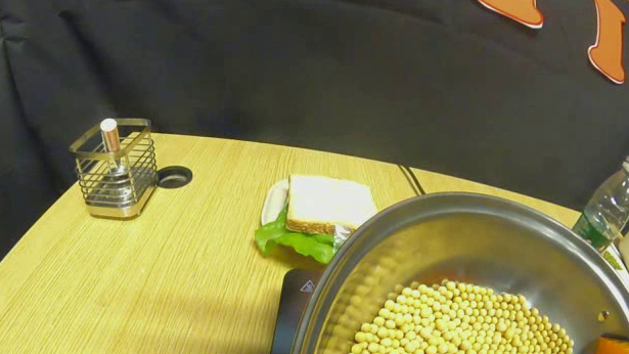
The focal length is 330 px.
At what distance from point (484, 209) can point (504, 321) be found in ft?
0.29

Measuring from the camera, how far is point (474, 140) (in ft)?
1.87

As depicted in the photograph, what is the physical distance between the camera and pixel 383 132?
1.944 feet

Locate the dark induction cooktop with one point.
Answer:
[291,317]

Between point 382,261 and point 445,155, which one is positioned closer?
point 382,261

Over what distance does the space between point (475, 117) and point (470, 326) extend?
474 millimetres

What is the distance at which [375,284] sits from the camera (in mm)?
172

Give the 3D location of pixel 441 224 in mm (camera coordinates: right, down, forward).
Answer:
(78, 29, 186)

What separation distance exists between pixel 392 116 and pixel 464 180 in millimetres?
215

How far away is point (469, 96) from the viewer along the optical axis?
0.52m

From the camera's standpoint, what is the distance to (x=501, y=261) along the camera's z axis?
204mm

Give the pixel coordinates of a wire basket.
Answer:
(114, 166)

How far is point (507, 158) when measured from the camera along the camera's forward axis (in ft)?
1.87

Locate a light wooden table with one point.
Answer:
[97,313]

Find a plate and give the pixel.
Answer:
[275,201]

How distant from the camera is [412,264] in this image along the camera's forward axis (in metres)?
0.19

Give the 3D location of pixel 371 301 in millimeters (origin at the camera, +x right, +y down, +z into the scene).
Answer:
(35, 77, 171)

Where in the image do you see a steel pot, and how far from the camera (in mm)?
(466, 240), 200 mm

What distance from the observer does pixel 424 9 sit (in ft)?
1.41

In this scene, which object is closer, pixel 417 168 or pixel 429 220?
pixel 429 220

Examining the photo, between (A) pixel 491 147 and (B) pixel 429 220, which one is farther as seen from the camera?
(A) pixel 491 147
